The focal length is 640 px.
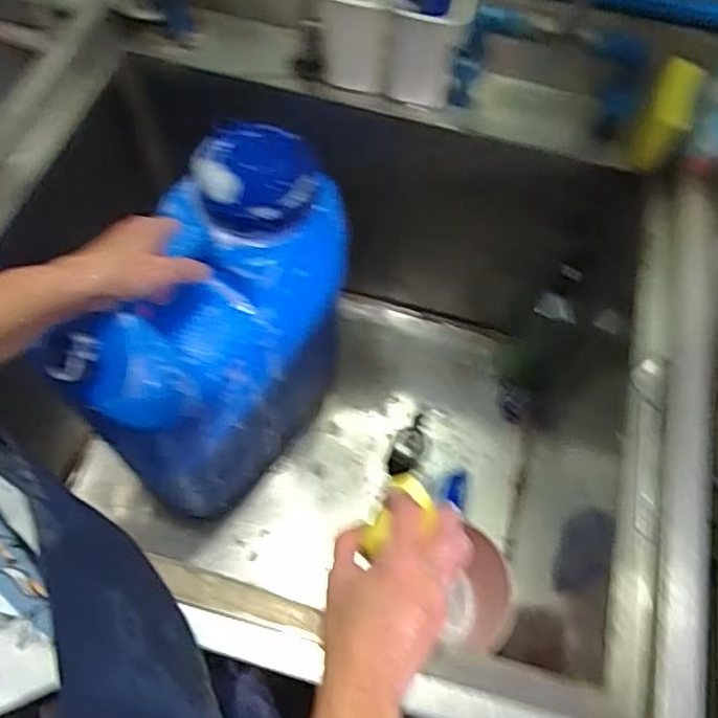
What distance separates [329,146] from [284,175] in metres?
0.21

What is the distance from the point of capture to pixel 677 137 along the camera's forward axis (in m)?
0.65

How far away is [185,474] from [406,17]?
524mm

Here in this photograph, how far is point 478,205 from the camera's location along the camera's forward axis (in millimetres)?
838

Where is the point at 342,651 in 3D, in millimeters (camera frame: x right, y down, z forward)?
(-10, 176, 387)

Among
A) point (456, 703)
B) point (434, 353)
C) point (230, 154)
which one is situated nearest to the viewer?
point (456, 703)

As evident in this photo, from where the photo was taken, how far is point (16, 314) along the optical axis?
474 mm

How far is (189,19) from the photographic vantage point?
0.76m

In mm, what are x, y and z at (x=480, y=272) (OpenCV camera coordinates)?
(182, -129, 958)

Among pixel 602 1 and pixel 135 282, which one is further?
pixel 602 1

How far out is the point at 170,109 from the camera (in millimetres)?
794

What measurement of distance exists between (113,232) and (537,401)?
68.2 cm

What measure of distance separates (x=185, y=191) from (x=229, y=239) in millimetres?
68

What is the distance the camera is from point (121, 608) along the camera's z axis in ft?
0.86

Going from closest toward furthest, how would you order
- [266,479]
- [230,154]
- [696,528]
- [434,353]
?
[696,528] < [230,154] < [266,479] < [434,353]

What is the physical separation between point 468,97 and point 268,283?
1.070ft

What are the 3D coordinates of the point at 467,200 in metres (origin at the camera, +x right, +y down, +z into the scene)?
(0.141, -0.206, 0.836)

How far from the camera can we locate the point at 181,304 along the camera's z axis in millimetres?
591

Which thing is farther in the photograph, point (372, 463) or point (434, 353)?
point (434, 353)

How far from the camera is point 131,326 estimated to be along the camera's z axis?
54.1cm

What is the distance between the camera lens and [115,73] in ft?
2.51

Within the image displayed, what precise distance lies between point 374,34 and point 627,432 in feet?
1.57

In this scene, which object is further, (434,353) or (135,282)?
(434,353)
